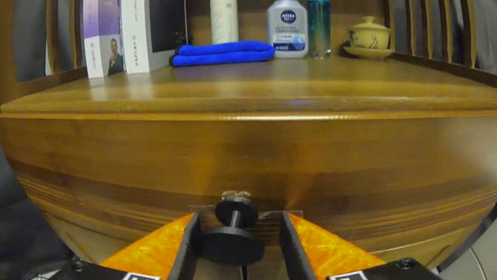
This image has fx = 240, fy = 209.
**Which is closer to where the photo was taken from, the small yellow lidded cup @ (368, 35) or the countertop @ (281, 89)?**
That would be the countertop.

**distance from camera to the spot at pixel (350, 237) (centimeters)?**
Somewhere near 16.0 cm.

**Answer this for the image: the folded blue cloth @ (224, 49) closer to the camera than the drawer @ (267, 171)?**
no

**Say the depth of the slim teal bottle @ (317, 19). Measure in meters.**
About 0.321 m.

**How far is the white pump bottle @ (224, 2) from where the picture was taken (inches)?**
It's 12.0 in away.

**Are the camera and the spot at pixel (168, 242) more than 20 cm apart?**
no

